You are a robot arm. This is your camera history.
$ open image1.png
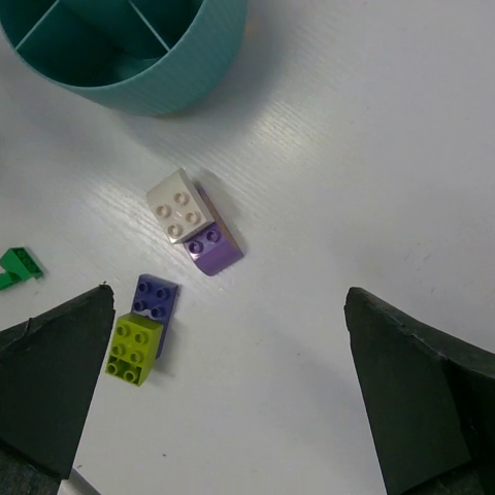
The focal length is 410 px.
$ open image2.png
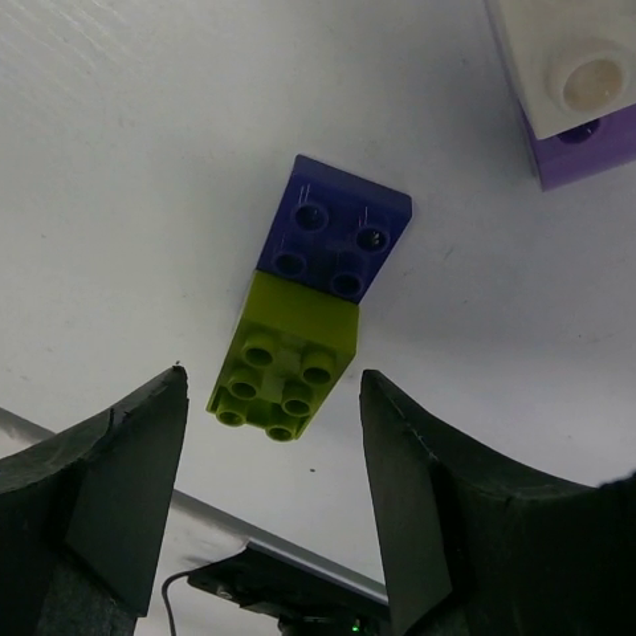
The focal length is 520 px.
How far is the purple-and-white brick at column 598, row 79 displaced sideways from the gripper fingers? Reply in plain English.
About 4.9 centimetres right, I think.
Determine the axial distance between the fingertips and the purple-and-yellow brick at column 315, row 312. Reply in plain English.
I'd say 1.0 centimetres.
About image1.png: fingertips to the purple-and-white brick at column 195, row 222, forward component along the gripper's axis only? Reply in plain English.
11.1 centimetres ahead.
